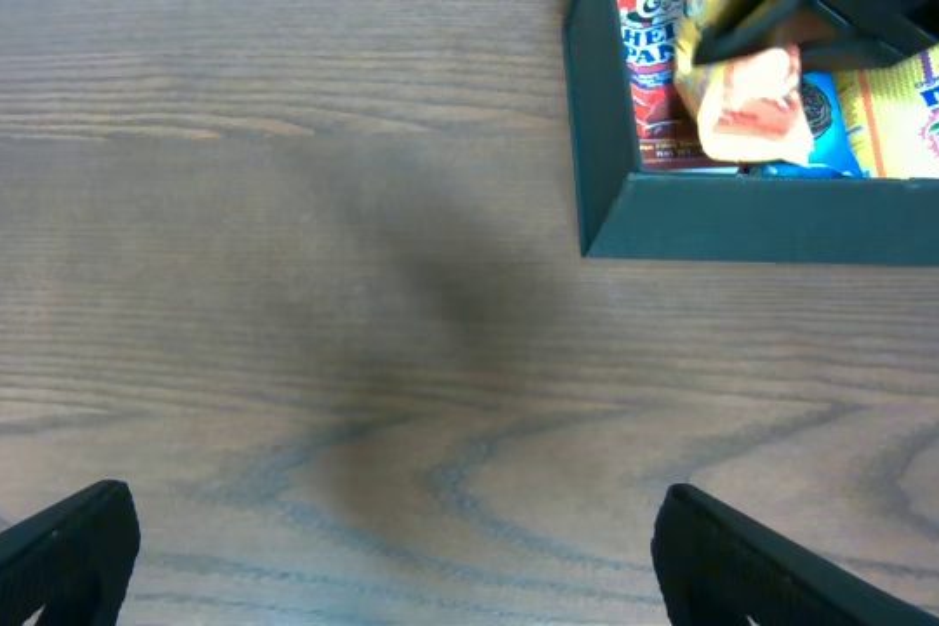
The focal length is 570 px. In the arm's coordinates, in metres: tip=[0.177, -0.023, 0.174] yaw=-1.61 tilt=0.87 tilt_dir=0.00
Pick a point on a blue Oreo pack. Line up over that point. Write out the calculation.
Blue Oreo pack: pixel (832, 159)
Where the gripper would land: (402, 543)
Offset right in the picture ~ 0.199 m
Offset up in the picture ~ 0.164 m
Picture right, in the arm's axes = (cos(yaw), sin(yaw)) = (cos(-1.61), sin(-1.61)) = (-0.039, -0.999)
Picture up, in the arm's axes = (-sin(yaw), cos(yaw)) = (0.999, -0.039)
Move = offset right * picture right + offset up * picture up = 0.199 * (-0.039, -0.999) + 0.164 * (0.999, -0.039) = (0.156, -0.205) m
New position = tip + move = (0.177, -0.023) + (0.156, -0.205) = (0.333, -0.228) m
Distance to move = sqrt(0.156**2 + (-0.205)**2) = 0.258 m
Already lined up (within 0.02 m)? 0.258 >= 0.02, so no
